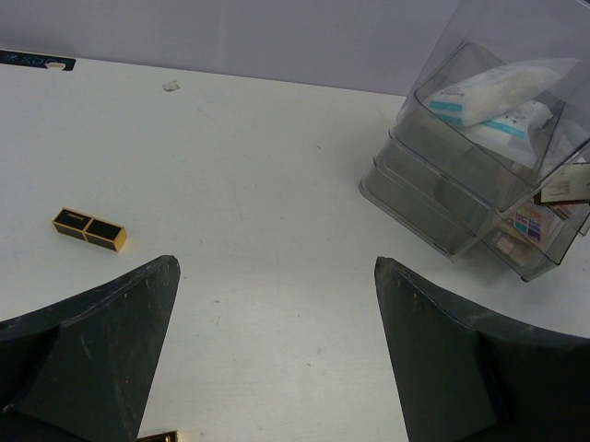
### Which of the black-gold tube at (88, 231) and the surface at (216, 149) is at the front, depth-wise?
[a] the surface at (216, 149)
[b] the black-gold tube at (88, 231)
b

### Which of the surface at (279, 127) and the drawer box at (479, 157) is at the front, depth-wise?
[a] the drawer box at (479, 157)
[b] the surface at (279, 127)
a

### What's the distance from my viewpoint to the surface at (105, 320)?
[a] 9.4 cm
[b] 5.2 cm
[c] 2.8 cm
a

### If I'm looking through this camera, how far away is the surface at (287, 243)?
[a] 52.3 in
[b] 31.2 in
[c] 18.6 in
c

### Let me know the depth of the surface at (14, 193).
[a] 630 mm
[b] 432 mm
b

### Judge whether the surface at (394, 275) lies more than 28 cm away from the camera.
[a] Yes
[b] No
b

